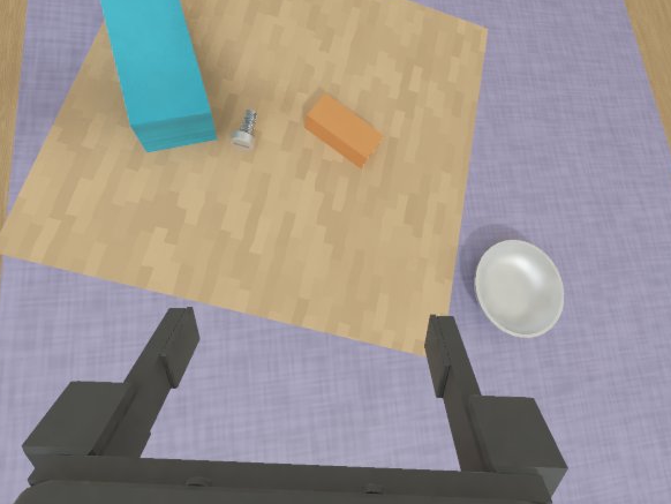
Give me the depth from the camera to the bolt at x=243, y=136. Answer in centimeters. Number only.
35.0
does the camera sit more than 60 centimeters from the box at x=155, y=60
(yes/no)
No.
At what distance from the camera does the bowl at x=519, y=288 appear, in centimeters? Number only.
39.1
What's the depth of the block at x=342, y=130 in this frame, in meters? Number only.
0.370
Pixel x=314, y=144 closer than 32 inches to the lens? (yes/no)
Yes.
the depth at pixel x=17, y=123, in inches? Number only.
13.2
